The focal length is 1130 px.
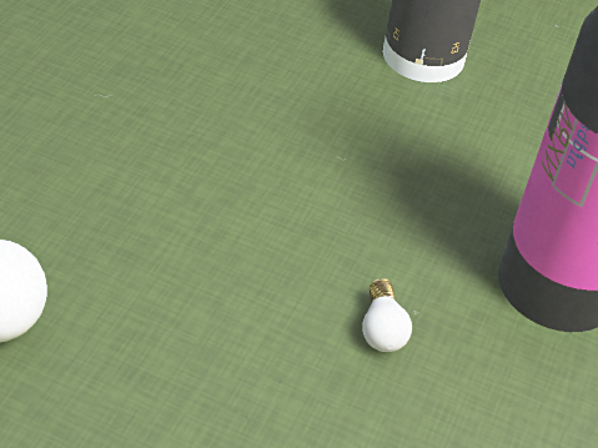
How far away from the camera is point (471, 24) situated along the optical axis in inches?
31.49

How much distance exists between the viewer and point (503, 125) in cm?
79.9

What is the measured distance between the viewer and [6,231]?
27.11 inches

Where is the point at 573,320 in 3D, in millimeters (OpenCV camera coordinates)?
(162, 57, 669)

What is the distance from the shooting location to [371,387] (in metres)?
0.637

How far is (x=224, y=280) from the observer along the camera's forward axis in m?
0.679

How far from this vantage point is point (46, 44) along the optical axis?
0.811 m

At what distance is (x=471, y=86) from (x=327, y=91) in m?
0.107

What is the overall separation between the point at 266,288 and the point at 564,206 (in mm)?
182

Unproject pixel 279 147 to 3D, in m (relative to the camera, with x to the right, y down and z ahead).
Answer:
(-0.013, -0.051, 0.761)

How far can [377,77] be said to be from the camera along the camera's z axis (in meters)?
0.821

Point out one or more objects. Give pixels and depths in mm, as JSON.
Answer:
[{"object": "bulb", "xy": [386, 318], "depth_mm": 636}]

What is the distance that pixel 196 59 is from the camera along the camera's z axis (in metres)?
0.816
